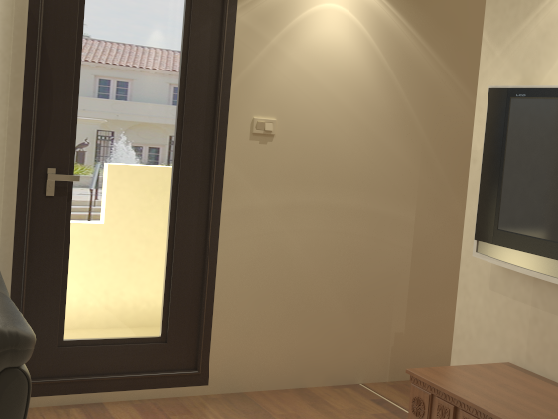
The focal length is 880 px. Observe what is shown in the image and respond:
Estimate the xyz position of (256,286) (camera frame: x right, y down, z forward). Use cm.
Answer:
(-12, 41, 471)

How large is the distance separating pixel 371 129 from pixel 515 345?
1.61m

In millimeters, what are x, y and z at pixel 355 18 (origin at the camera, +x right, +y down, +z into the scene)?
(420, -1042, 4764)

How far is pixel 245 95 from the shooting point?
4.55 meters

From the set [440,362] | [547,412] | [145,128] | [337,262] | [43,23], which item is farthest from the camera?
[440,362]

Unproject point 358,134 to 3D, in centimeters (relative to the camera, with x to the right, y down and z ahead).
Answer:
(44, -42, 486)

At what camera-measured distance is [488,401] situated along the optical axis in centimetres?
321

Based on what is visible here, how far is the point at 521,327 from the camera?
12.3 feet

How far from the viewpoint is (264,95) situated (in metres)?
4.59

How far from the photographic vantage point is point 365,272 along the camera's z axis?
4.99 m

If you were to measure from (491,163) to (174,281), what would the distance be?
1737 mm

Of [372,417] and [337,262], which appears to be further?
[337,262]

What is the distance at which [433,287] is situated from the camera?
5196mm

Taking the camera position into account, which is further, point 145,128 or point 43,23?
point 145,128

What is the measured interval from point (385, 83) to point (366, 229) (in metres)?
0.83

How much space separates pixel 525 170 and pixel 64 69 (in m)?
2.17

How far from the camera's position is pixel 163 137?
445 centimetres

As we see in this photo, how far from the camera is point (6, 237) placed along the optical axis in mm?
4123

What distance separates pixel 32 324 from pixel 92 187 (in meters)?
0.71

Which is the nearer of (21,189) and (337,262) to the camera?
(21,189)

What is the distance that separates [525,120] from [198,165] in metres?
1.71

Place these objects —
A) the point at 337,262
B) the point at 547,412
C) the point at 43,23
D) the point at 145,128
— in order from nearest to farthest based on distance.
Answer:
the point at 547,412
the point at 43,23
the point at 145,128
the point at 337,262

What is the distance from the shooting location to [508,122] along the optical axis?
3.68 m
